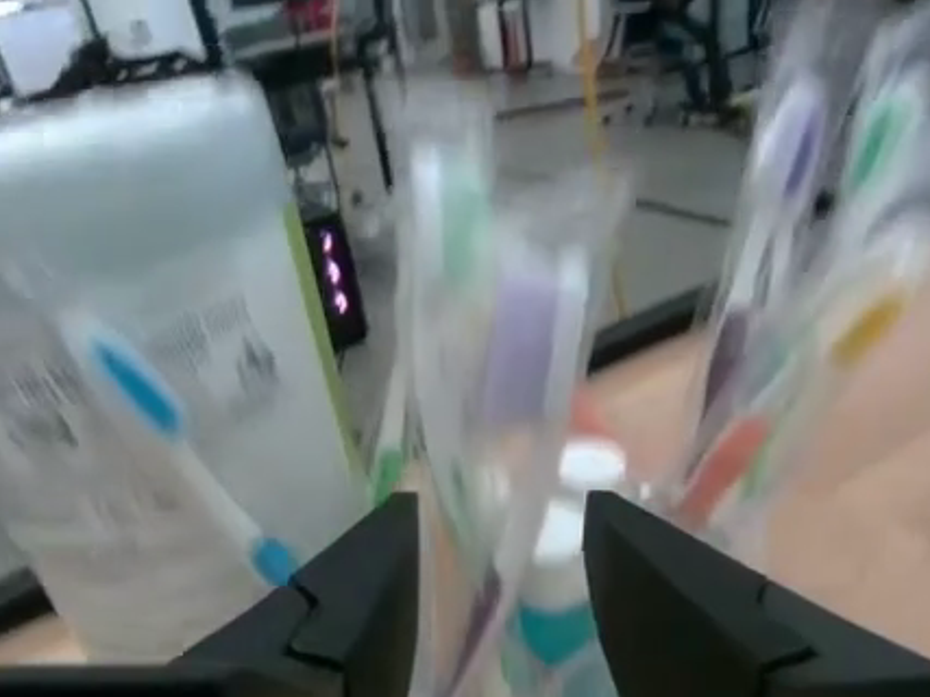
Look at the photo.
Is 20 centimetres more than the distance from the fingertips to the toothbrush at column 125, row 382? Yes.
